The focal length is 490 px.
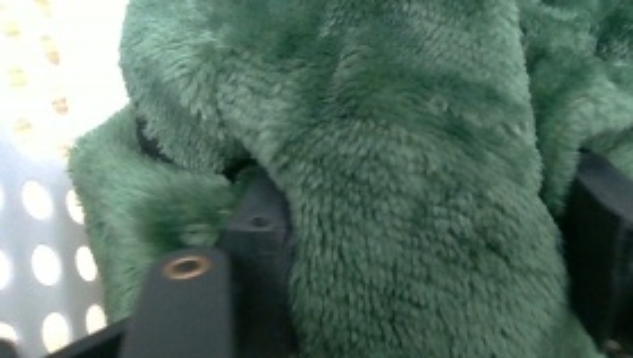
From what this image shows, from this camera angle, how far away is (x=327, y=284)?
7.0 centimetres

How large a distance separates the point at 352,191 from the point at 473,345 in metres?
0.03

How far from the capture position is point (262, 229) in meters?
0.07

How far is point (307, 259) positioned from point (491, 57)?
0.131ft

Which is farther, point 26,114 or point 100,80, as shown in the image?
point 100,80

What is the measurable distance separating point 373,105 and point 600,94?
39 mm

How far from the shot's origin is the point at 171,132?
87mm

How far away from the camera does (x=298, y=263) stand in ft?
0.23

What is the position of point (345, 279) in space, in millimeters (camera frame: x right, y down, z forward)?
(4, 14, 69)

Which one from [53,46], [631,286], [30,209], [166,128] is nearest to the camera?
[631,286]

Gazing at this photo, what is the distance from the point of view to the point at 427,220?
0.221 feet

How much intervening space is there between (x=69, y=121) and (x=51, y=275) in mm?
46

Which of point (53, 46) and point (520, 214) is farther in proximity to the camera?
point (53, 46)

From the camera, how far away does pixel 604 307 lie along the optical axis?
0.07 meters

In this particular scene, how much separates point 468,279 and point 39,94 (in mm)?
112

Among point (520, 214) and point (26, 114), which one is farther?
point (26, 114)

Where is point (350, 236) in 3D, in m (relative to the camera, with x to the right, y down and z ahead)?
(0.005, 0.008, 0.069)

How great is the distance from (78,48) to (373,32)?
0.11 metres

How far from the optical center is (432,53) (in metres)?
0.07

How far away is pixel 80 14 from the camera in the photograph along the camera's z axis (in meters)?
0.15

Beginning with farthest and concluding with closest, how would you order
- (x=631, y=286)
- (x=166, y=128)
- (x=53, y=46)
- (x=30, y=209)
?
(x=53, y=46) → (x=30, y=209) → (x=166, y=128) → (x=631, y=286)

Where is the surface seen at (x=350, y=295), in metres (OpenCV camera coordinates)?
(0.005, 0.016, 0.069)

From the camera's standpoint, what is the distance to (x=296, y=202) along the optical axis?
7.3 cm
